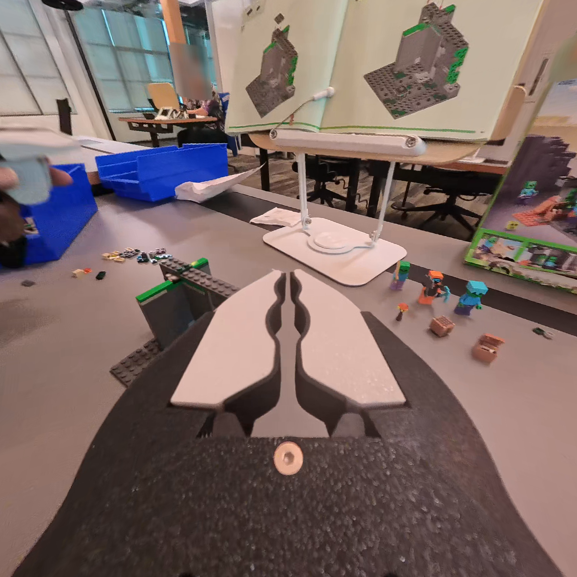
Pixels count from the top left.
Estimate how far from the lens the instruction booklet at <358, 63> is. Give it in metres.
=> around 0.298 m
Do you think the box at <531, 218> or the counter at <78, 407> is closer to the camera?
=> the counter
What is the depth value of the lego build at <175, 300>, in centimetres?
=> around 23.6 cm
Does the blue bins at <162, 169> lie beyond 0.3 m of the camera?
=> yes
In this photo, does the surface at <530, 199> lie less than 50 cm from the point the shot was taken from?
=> yes
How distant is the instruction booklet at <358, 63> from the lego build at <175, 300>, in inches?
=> around 13.9 in
